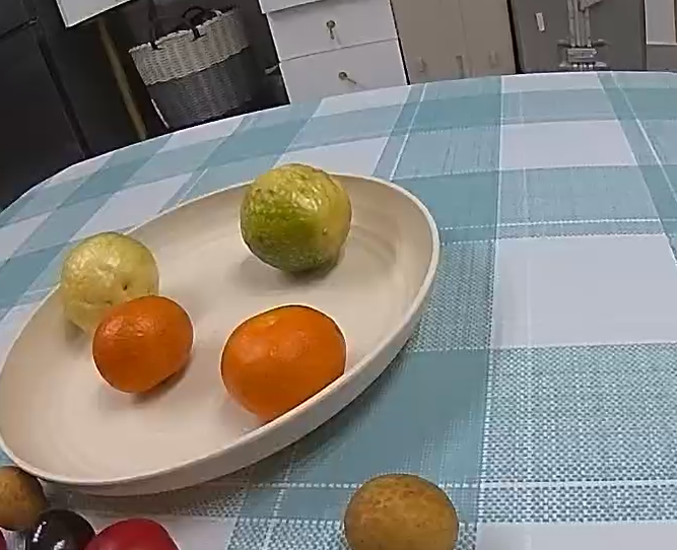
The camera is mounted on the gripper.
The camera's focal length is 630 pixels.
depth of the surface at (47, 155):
251.8 centimeters.
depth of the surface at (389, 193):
28.5 centimeters.
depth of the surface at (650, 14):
229.7 centimeters.
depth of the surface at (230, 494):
19.0 centimeters.
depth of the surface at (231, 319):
27.1 centimeters.
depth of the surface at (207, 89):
209.4 centimeters.
